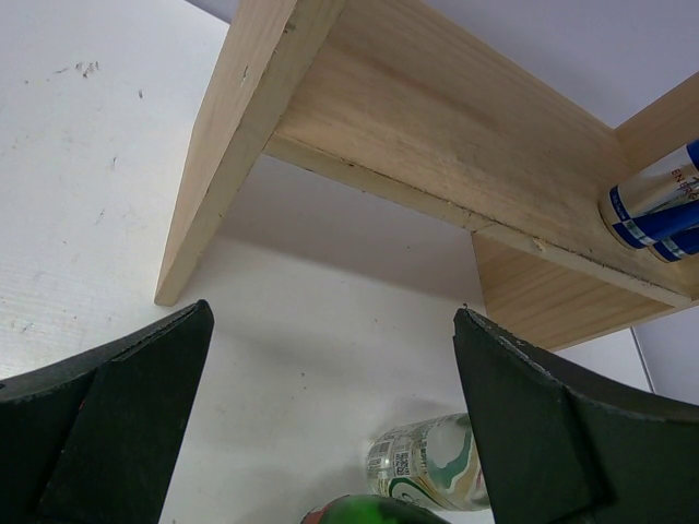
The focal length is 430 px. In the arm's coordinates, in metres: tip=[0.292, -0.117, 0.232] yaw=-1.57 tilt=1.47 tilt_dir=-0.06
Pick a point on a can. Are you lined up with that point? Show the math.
Can: at (651, 206)
Spot straight below the gripper: (177, 427)
Gap right in the image ≈ 0.235 m
Gap up in the image ≈ 0.134 m
Image right, in the arm's axes = (cos(yaw), sin(yaw)) = (cos(-1.57), sin(-1.57)) = (0.001, -1.000)
Image up, in the arm's axes = (-sin(yaw), cos(yaw)) = (1.000, 0.001)
Move = gap right × image right + gap up × image up = 0.235 × (0.001, -1.000) + 0.134 × (1.000, 0.001) = (0.134, -0.235) m
Target = tip + move = (0.292, -0.117) + (0.134, -0.235) = (0.426, -0.352) m
Length of the move = √(0.134² + (-0.235)²) = 0.271 m
Lined up (within 0.02 m)? 0.271 ≥ 0.02, so no
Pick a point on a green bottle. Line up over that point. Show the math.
Green bottle: at (357, 508)
Spot straight below the gripper: (177, 427)
Gap right in the image ≈ 0.105 m
Gap up in the image ≈ -0.049 m
Image right, in the arm's axes = (cos(yaw), sin(yaw)) = (cos(-1.57), sin(-1.57)) = (0.001, -1.000)
Image up, in the arm's axes = (-sin(yaw), cos(yaw)) = (1.000, 0.001)
Move = gap right × image right + gap up × image up = 0.105 × (0.001, -1.000) + (-0.049) × (1.000, 0.001) = (-0.049, -0.105) m
Target = tip + move = (0.292, -0.117) + (-0.049, -0.105) = (0.243, -0.222) m
Length of the move = √((-0.049)² + (-0.105)²) = 0.116 m
Already lined up (within 0.02 m)? 0.116 ≥ 0.02, so no
